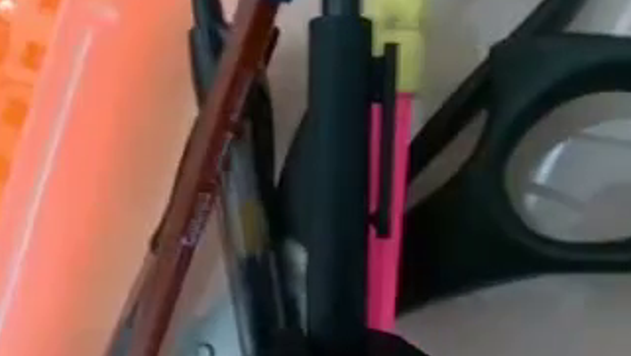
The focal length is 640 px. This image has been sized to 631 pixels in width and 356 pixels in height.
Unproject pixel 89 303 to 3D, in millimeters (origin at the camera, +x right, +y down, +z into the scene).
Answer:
(-57, 31, 154)

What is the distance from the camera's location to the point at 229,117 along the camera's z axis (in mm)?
104

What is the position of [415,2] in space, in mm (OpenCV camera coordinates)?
(15, -27, 103)

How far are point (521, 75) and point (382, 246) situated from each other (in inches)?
1.35

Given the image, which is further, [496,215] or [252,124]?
[252,124]

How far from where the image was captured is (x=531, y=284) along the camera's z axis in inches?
4.30

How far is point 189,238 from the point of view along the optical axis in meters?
0.11

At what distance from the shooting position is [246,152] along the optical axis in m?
0.12

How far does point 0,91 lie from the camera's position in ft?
0.61

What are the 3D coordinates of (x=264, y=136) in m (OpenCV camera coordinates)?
(-0.010, -0.008, 0.123)

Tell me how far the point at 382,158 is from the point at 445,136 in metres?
0.02

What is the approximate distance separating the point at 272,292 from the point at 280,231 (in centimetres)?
1.2

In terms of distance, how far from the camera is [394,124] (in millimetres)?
99

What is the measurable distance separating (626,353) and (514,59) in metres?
0.05

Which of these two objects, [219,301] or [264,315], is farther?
[219,301]

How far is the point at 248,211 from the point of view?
11.8cm

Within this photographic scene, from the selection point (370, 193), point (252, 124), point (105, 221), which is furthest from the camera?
point (105, 221)

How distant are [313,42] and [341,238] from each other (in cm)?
3.0

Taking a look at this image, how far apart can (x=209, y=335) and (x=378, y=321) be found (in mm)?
51

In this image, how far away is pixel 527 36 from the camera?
0.11m

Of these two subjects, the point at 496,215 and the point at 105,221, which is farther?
the point at 105,221

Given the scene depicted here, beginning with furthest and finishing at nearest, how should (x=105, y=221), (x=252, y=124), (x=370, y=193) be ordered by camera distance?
(x=105, y=221) > (x=252, y=124) > (x=370, y=193)

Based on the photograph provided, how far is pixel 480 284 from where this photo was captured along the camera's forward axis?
10.7cm
